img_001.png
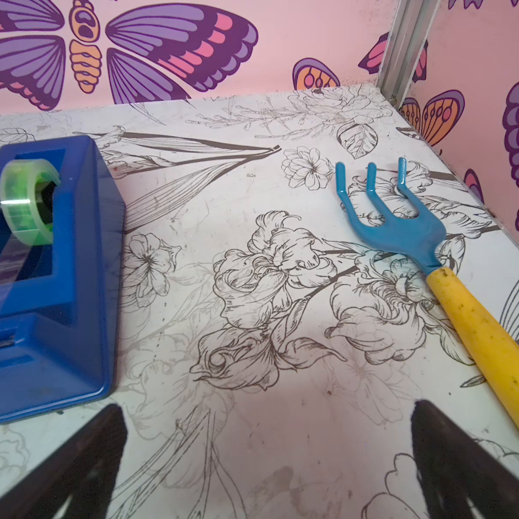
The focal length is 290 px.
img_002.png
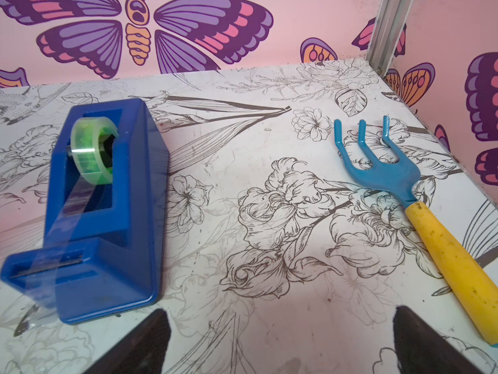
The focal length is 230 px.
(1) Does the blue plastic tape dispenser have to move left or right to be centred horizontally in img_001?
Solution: Right.
